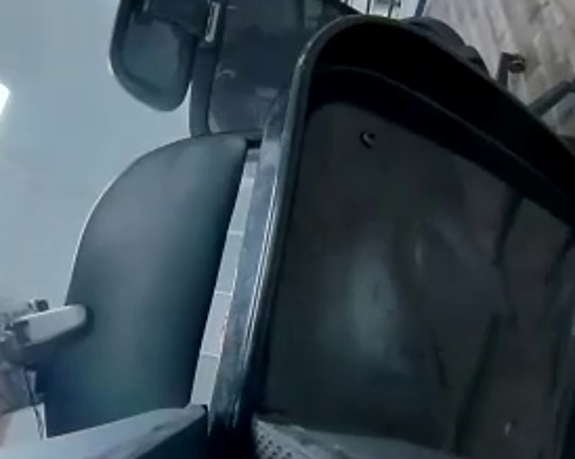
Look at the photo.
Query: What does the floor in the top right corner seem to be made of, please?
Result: Wood or wood-look planks
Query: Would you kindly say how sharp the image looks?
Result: Rather soft and slightly blurry
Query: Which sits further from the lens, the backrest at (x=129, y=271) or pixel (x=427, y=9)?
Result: pixel (x=427, y=9)
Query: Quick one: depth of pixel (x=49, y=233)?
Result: about 303.3 cm
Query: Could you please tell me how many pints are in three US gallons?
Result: 24 pints
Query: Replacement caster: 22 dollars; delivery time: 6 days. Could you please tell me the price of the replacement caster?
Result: The replacement caster costs 22 dollars.
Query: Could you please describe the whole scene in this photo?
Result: The view is tilted and shows several large, dark, glossy panels with rounded edges, which look like parts of chairs. A pale blue-grey surface fills the left side, and a wood-look floor is visible at the top right. A light-coloured object shows at the lower left edge.
